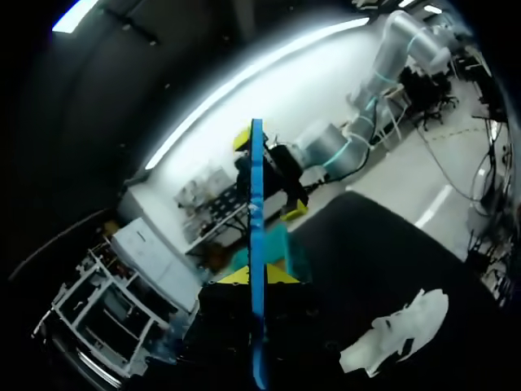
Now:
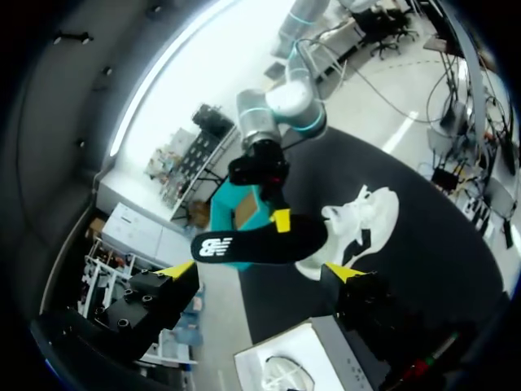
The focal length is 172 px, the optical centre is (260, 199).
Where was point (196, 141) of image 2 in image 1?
[232, 186]
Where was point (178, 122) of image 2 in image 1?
[220, 161]
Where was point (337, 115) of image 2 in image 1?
[375, 186]
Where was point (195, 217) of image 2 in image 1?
[211, 259]
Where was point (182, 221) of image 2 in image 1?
[197, 259]
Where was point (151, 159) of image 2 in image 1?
[183, 188]
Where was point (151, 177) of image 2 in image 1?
[179, 205]
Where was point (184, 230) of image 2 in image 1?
[196, 268]
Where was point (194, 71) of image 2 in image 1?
[246, 114]
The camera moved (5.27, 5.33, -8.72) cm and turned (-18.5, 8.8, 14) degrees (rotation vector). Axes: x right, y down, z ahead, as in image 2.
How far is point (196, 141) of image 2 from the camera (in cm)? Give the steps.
In image 1: (232, 186)
Lens distortion: too large to triangulate
Depth ≈ 260.0 cm
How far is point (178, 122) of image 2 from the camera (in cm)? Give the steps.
In image 1: (220, 161)
Lens distortion: too large to triangulate
Depth ≈ 265.1 cm
